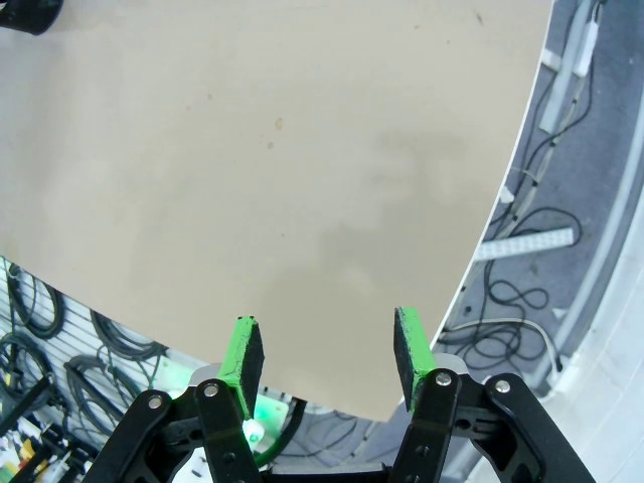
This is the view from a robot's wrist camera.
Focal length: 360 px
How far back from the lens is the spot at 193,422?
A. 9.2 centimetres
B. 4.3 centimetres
A.

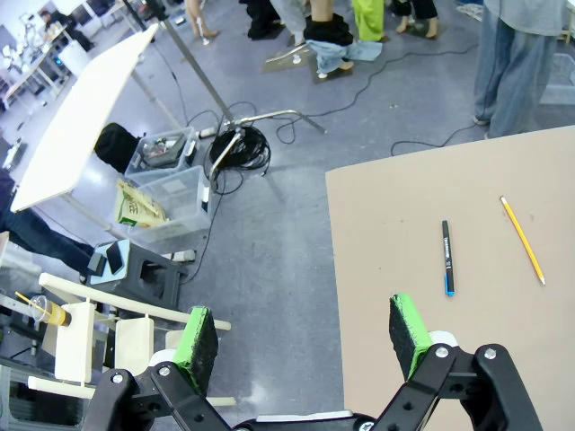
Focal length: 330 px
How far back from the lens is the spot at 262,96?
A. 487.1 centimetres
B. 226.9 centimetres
B.

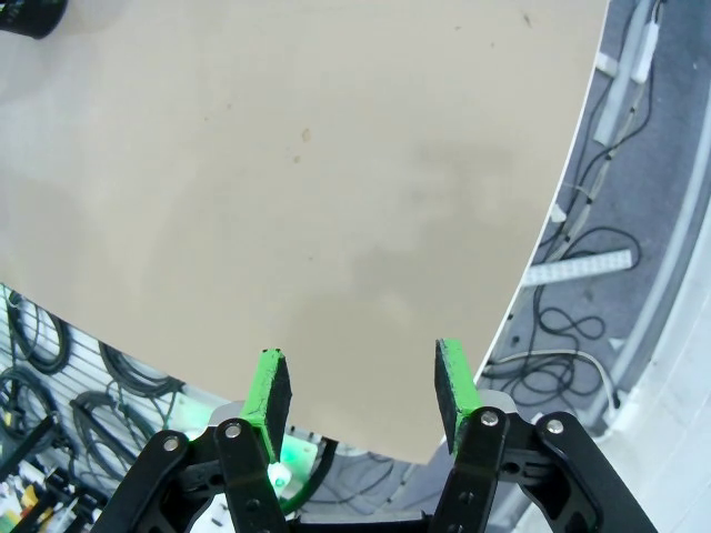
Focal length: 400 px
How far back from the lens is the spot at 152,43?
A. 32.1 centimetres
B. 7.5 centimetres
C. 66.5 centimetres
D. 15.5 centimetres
A.

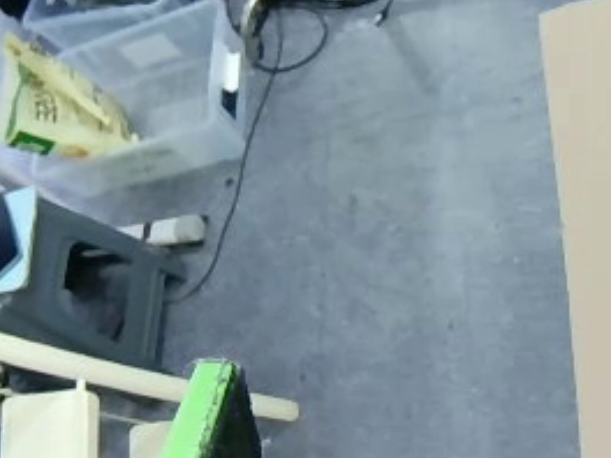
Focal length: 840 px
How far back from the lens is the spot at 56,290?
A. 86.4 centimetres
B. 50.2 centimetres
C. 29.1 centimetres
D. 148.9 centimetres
D.

